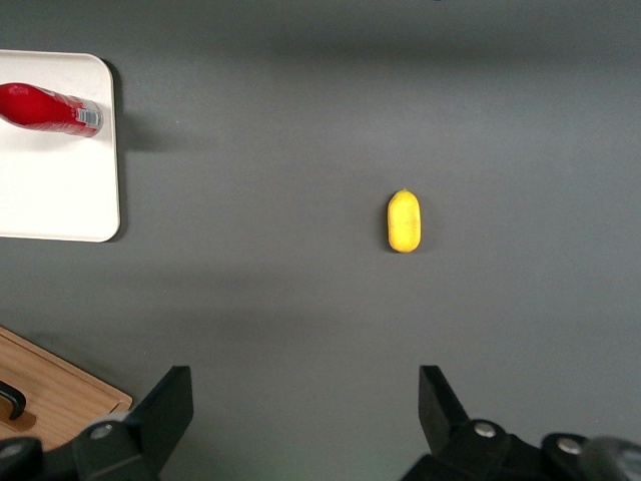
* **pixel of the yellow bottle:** Not in frame.
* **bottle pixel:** (49,108)
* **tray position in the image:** (59,191)
